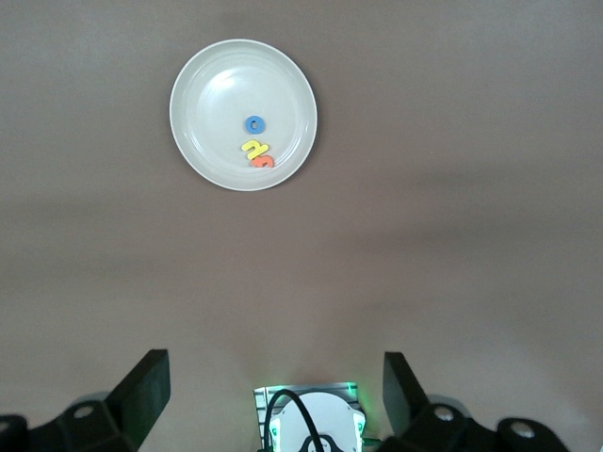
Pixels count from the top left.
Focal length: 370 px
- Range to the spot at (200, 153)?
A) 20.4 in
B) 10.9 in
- A) 20.4 in
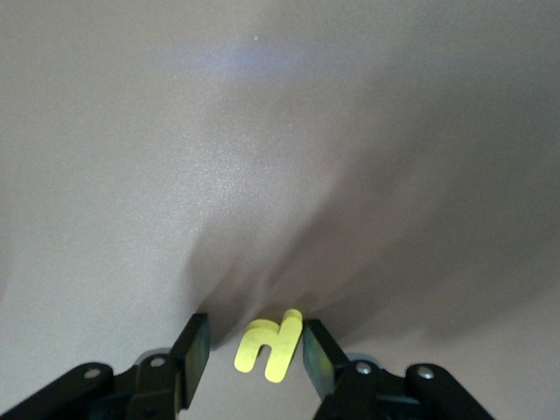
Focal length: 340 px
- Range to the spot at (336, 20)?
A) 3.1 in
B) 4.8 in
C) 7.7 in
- B) 4.8 in
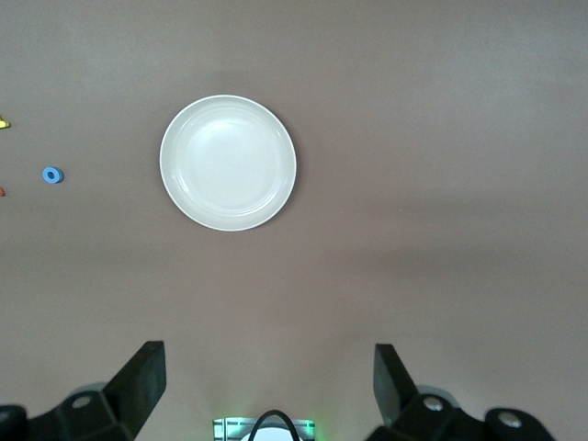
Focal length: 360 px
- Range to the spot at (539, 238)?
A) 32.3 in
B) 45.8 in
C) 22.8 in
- C) 22.8 in
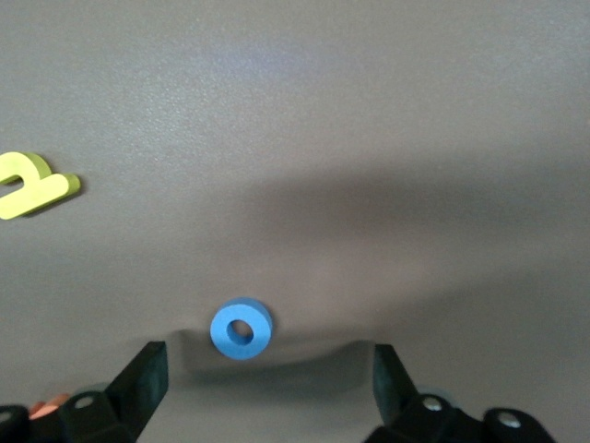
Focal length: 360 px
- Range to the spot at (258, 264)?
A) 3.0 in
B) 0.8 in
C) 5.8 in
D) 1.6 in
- C) 5.8 in
